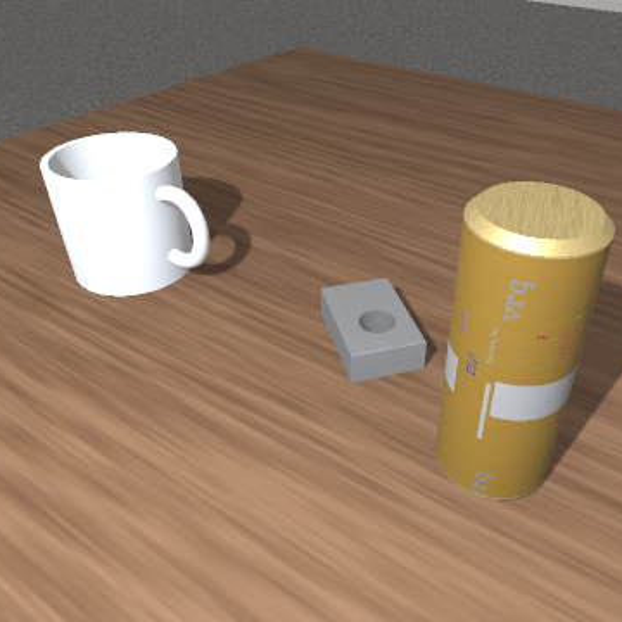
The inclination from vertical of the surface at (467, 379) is 0 deg.
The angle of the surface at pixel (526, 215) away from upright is 90 deg.
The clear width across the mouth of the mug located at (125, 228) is 2.8 in.
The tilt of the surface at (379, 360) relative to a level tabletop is 89 deg.
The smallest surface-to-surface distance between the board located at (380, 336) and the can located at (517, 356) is 1.7 in.
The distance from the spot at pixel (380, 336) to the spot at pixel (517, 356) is 4.9 in.
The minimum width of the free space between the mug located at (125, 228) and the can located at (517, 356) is 7.1 in.
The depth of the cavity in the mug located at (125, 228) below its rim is 2.8 in.
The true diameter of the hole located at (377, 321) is 0.8 in.
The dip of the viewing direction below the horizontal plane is 36 deg.
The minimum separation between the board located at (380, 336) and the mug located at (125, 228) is 3.0 in.
